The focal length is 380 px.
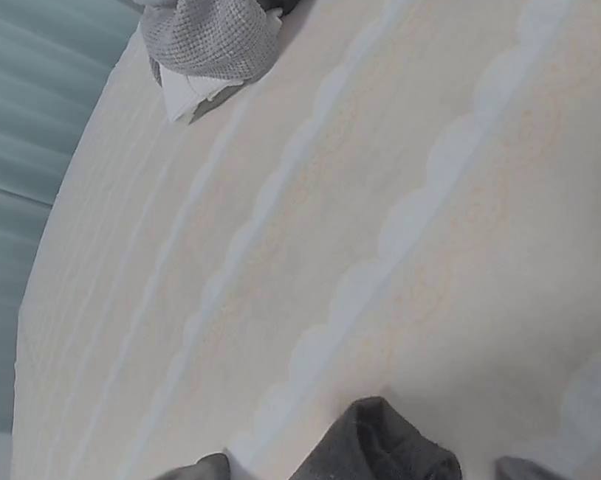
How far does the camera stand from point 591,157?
0.08 meters

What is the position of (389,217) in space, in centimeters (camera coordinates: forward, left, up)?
(12.8, -3.0, 0.8)

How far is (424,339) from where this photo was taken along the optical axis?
10.6 cm

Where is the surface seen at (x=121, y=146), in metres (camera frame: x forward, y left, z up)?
(0.509, 0.249, 0.132)

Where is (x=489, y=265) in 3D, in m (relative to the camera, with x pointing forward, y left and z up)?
(0.098, -0.052, -0.006)

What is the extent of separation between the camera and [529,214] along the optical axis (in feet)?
0.30

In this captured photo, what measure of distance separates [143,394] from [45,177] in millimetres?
1426

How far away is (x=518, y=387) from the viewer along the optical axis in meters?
0.08

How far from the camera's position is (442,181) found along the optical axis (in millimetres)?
117

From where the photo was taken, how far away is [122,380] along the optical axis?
0.891 feet

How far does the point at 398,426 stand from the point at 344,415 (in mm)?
17

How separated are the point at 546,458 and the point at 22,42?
157.1 cm

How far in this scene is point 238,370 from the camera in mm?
164

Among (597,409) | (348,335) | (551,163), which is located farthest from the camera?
(348,335)

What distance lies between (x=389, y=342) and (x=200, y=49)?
0.19 metres

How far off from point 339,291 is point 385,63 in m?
0.10

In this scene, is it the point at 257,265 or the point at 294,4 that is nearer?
the point at 257,265

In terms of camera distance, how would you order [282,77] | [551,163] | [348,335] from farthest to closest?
[282,77] → [348,335] → [551,163]

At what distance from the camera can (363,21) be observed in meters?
0.17

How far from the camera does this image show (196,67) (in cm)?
22.2

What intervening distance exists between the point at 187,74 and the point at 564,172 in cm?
22.4

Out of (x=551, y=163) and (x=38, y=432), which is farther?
(x=38, y=432)

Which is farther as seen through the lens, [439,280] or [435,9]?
[435,9]
